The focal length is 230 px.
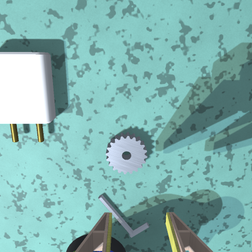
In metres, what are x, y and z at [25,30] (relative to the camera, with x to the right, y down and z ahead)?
(-0.069, -0.066, 0.159)

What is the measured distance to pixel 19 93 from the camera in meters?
0.154

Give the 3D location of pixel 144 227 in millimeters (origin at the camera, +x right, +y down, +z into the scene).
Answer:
(16, 89, 202)

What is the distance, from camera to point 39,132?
0.169 m

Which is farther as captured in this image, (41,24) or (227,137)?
(227,137)

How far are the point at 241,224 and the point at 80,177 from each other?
0.151 m

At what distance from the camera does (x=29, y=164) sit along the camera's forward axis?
0.616 ft

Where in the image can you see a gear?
[129, 159]

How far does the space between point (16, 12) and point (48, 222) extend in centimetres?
17.0

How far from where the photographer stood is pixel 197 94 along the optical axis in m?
0.173

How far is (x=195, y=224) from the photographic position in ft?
0.678

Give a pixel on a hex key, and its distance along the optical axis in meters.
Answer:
(122, 220), 0.200 meters

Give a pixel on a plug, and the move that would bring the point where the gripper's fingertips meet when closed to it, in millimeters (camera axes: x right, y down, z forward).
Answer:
(20, 89), offset (-78, -81, 12)

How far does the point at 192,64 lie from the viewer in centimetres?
16.7

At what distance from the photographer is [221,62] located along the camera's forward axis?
0.167 metres

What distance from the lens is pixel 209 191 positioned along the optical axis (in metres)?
0.197

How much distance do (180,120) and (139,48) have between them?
0.063 meters

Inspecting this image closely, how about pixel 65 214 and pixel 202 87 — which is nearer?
pixel 202 87

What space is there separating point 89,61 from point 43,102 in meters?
0.044
